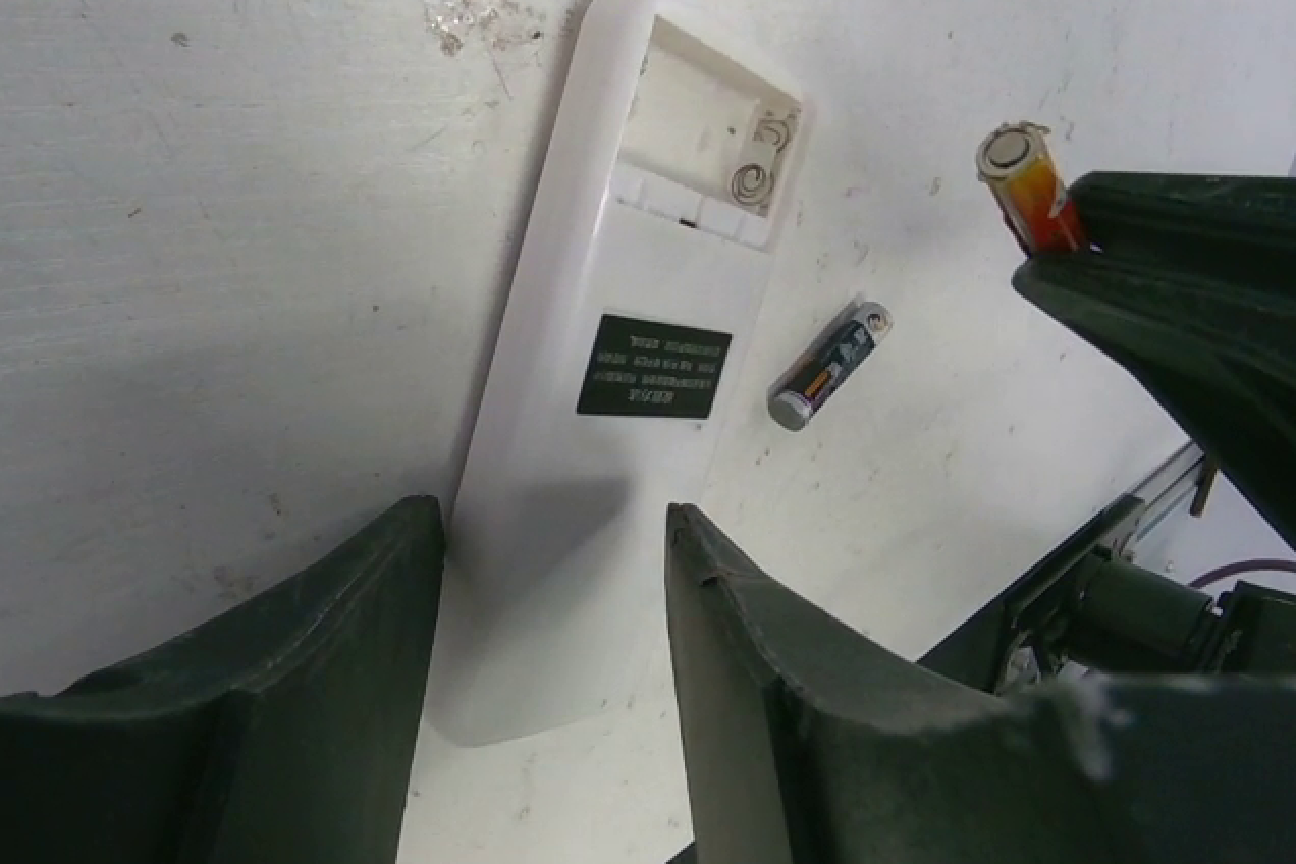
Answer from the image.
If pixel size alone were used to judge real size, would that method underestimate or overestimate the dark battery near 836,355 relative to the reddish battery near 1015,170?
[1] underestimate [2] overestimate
[1]
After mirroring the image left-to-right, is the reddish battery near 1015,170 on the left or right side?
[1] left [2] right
[1]
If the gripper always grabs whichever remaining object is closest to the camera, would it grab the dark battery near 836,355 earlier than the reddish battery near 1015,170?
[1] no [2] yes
[1]
